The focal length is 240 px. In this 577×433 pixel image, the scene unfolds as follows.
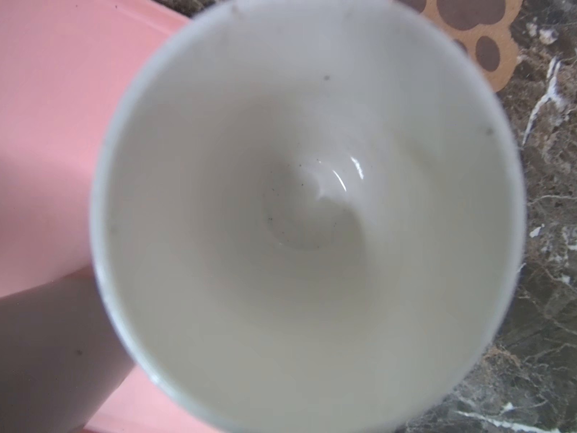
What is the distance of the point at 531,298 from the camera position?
0.188m

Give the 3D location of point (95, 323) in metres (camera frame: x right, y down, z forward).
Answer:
(-0.105, 0.054, 0.142)

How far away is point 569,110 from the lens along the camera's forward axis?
0.182 meters

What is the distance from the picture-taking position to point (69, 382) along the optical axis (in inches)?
4.62

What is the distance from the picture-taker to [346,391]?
0.185 ft

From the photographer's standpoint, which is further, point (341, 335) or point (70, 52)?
point (70, 52)

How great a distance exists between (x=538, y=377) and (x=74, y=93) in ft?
1.336

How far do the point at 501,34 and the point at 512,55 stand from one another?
0.018 meters

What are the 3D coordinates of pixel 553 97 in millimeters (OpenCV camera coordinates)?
(218, -91, 181)

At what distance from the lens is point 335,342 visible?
70 mm

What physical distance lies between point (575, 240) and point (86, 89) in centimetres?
38.8

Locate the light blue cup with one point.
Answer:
(308, 210)

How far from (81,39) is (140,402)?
23.0 cm

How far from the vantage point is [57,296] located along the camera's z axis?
14.3 cm

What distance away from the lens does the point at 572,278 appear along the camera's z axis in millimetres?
189

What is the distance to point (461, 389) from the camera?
0.622 feet

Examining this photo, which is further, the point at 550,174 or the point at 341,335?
the point at 550,174

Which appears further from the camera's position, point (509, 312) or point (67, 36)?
point (509, 312)
